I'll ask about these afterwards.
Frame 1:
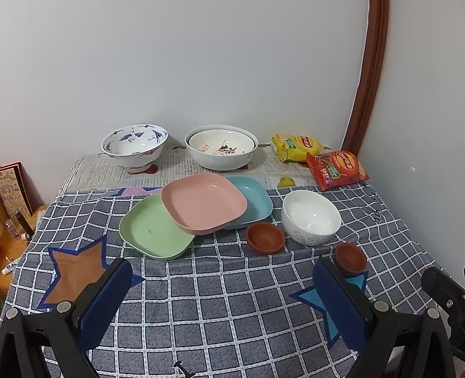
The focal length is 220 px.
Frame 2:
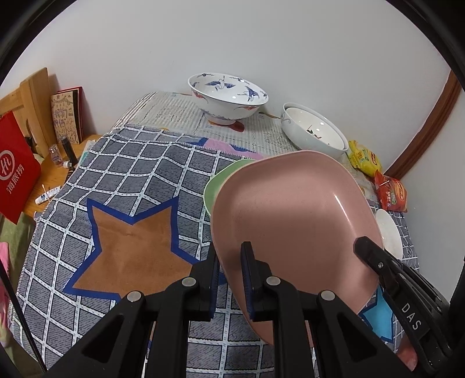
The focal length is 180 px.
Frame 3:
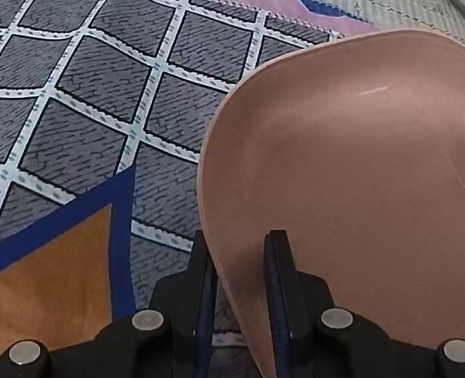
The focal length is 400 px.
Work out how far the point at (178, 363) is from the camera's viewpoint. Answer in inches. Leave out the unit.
2.9
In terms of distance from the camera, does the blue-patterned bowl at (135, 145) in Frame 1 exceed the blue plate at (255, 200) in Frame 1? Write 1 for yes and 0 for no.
1
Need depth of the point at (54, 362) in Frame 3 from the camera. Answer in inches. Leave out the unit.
2.8
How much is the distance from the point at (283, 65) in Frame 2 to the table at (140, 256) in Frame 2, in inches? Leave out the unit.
20.3
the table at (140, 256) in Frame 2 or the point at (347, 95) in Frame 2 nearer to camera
table at (140, 256) in Frame 2
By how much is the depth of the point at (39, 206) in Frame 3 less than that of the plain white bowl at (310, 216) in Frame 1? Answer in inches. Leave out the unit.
11.8
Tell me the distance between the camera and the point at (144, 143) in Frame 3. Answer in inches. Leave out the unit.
6.6
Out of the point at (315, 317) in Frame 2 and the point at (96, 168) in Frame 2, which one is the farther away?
point at (96, 168) in Frame 2
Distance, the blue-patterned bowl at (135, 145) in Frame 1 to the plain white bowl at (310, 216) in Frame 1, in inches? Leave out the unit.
20.0
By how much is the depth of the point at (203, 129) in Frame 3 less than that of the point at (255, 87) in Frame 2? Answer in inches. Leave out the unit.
7.6
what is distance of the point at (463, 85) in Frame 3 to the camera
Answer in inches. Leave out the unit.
5.8
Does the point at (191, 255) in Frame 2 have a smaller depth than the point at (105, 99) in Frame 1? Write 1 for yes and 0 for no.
1
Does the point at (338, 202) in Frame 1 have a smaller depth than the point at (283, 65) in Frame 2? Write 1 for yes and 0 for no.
0
